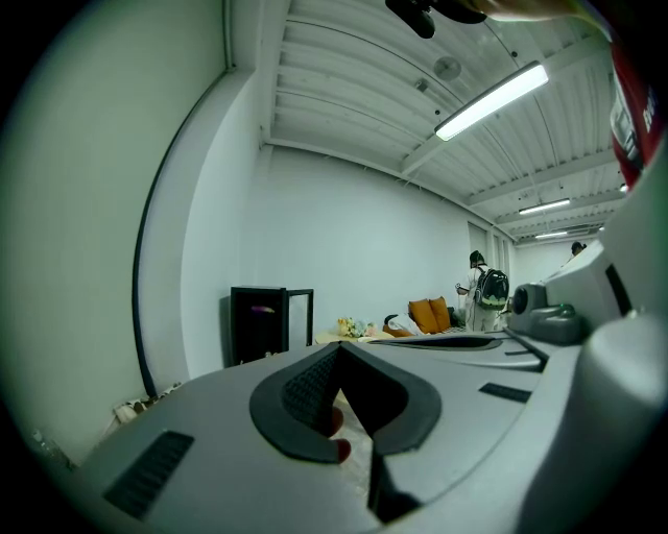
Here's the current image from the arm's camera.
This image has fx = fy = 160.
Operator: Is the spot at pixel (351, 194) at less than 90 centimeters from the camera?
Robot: no
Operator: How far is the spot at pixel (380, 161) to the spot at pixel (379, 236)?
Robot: about 1057 millimeters
